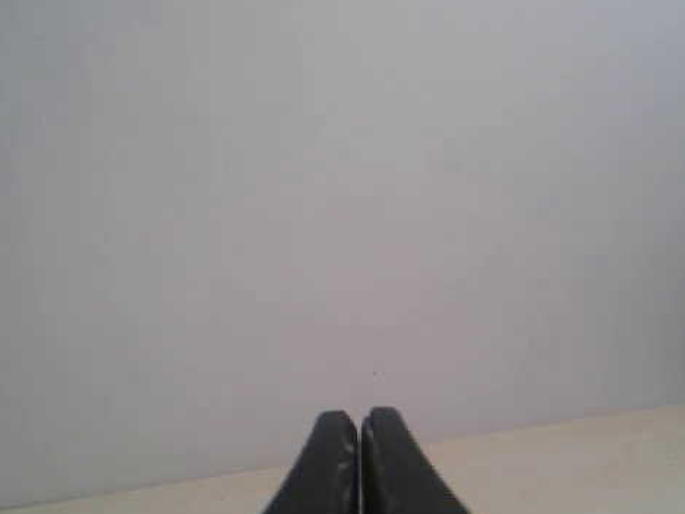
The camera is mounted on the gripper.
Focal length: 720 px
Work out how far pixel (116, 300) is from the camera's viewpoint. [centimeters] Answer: 65.5
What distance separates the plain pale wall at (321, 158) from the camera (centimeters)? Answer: 63.4
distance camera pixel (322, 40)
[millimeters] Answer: 600
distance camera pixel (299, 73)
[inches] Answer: 23.9
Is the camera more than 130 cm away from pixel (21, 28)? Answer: no
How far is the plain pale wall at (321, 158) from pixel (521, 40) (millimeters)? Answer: 199
